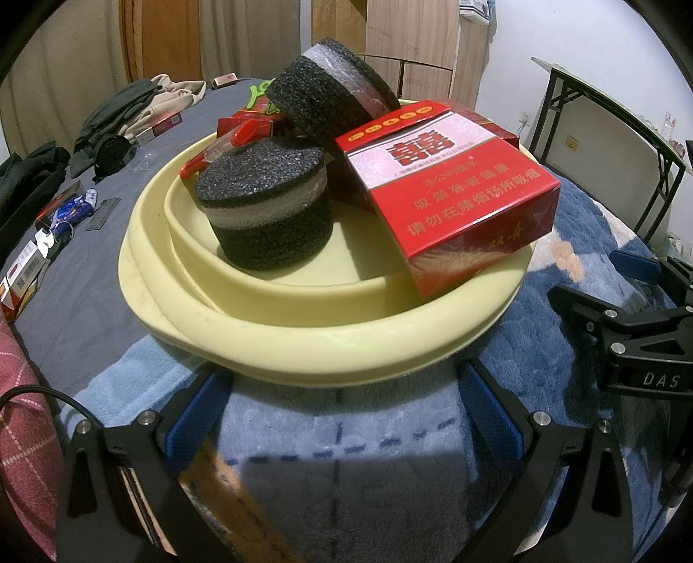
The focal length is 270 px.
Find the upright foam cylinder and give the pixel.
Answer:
[264,208]

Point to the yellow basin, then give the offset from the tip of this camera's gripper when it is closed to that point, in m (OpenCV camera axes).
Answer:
(329, 351), offset (-0.003, -0.018, -0.064)

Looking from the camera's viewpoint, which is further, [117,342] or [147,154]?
[147,154]

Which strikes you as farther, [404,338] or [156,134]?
[156,134]

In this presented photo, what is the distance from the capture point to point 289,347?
0.223ft

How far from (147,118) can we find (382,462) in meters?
0.516

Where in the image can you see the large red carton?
[451,195]

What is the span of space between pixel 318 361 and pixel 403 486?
5.6 cm

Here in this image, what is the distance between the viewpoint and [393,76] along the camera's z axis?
4.315 feet

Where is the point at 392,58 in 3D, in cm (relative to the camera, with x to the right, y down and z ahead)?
(32.0, -143.6, 122.2)

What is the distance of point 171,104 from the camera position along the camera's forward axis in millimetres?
313

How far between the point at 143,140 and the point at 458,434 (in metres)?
0.471

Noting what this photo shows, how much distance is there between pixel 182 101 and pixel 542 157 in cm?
190.0

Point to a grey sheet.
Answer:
(87, 303)

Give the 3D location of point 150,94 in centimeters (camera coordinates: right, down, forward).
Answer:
(-34.6, -34.6, 29.6)

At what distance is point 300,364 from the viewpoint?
0.219 feet

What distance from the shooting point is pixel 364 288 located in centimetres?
8.8

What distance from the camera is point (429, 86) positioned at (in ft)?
4.035

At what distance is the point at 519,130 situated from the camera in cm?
127.1

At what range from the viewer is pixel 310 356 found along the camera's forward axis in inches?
2.63
